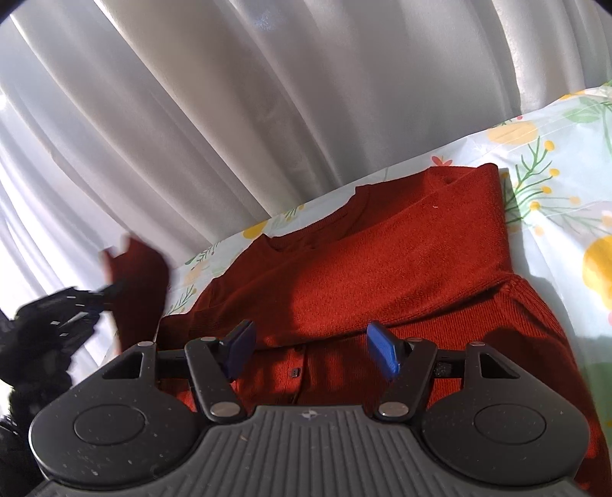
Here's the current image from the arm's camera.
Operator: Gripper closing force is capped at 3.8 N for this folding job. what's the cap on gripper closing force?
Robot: The closing force is capped at 3.8 N.
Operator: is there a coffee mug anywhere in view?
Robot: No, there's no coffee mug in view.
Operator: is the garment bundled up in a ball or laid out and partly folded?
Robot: It's laid out and partly folded over.
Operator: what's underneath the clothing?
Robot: A white cloth with a floral print is under it.
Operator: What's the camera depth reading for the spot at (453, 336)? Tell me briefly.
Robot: Estimated at 6.8 inches.
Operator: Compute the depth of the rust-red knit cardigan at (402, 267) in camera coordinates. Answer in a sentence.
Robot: The depth is 9.6 inches.
